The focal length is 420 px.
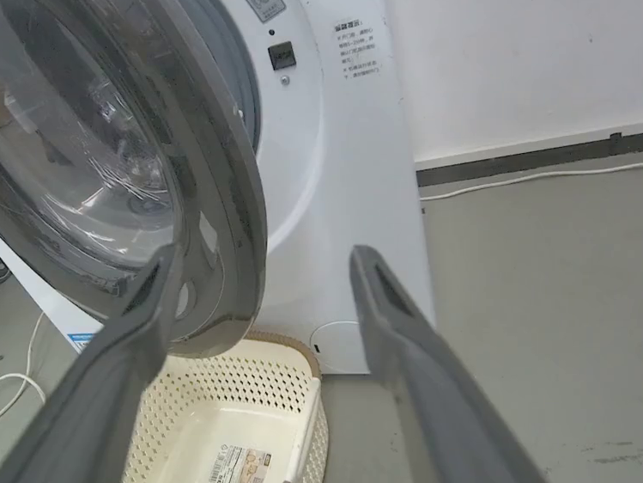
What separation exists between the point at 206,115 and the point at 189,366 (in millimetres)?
509

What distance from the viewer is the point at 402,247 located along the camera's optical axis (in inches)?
18.99

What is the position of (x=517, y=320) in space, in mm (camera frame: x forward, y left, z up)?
(694, -294, -121)

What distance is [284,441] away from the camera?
60.1 centimetres

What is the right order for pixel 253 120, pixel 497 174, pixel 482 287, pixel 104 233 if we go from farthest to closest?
pixel 497 174, pixel 482 287, pixel 104 233, pixel 253 120

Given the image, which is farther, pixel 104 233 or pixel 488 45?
pixel 488 45

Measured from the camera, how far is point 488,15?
2.691 feet

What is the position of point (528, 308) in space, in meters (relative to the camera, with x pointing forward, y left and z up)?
(0.708, -0.317, -0.104)

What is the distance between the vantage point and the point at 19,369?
865mm

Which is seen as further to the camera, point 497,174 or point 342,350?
point 497,174

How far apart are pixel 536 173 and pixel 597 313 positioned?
0.404m

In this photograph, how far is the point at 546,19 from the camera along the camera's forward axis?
815mm

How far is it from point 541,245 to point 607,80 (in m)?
0.355

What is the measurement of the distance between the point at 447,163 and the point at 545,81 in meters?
0.238

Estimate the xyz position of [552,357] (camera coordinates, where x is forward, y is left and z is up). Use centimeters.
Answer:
(63.4, -31.6, -16.1)

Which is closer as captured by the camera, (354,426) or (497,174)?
(354,426)

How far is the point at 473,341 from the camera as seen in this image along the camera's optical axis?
68.4 centimetres

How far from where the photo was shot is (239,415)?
0.649 metres

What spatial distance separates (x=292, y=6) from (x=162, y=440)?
61.3 centimetres

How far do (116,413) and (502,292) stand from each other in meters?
0.755

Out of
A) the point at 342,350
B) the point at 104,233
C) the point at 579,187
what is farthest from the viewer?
the point at 579,187

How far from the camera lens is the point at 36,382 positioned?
2.680ft

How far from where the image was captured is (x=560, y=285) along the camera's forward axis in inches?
28.70
